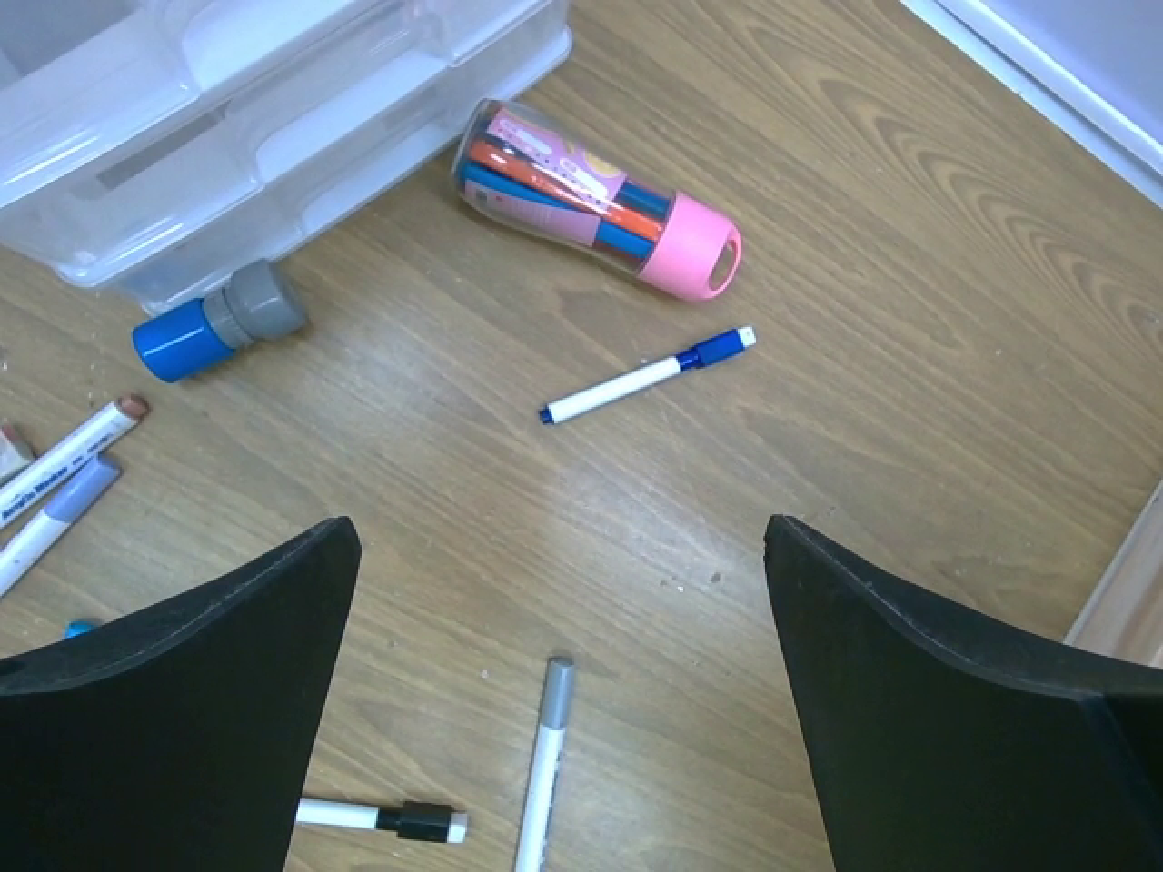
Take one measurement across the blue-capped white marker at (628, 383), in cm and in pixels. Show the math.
Real size ~ 11.2 cm
Edge pixels: (542, 418), (755, 333)
Apparent size = sqrt((755 - 542)**2 + (418 - 333)**2) = 229 px
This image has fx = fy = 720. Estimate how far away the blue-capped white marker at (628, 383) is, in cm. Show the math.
Distance from the camera = focal length * real size / apparent size = 720 * 11.2 / 229 = 35.2 cm
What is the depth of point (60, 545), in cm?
31.0
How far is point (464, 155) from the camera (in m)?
0.300
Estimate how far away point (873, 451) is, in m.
0.371
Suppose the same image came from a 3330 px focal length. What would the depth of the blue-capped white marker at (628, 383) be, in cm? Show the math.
Distance from the camera = focal length * real size / apparent size = 3330 * 11.2 / 229 = 162.9 cm
